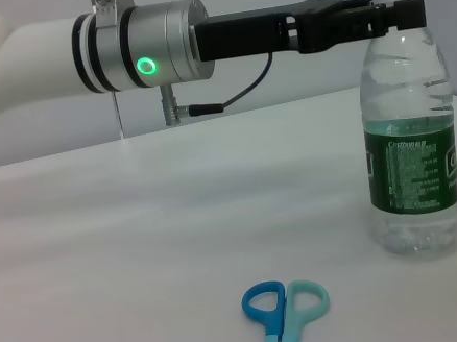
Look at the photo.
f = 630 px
Is the width of the bottle smaller than 10 centimetres? Yes or no?
Answer:
yes
in the frame, does the scissors sit left or right of the bottle?
Answer:
left
With respect to the scissors, does the bottle appear down or up in the frame?
Answer:
up
